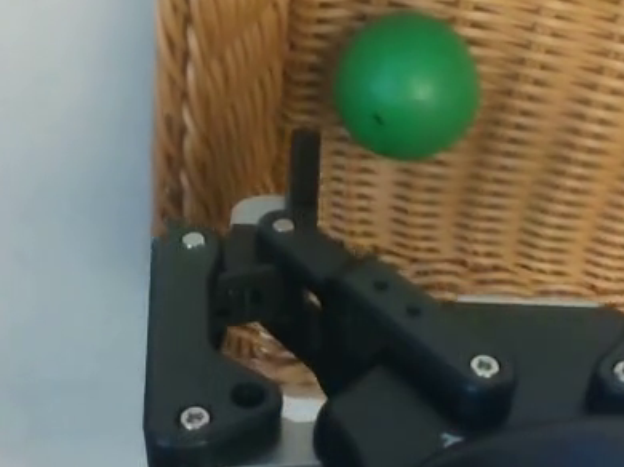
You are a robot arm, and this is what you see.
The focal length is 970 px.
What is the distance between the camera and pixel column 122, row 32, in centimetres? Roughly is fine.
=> approximately 34 centimetres
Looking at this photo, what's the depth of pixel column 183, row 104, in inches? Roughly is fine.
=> approximately 11 inches
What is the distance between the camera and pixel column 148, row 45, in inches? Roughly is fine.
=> approximately 13 inches
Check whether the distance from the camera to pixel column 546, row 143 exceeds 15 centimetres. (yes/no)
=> yes
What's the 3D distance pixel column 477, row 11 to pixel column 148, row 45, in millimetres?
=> approximately 111 millimetres
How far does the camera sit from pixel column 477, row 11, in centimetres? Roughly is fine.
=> approximately 31 centimetres
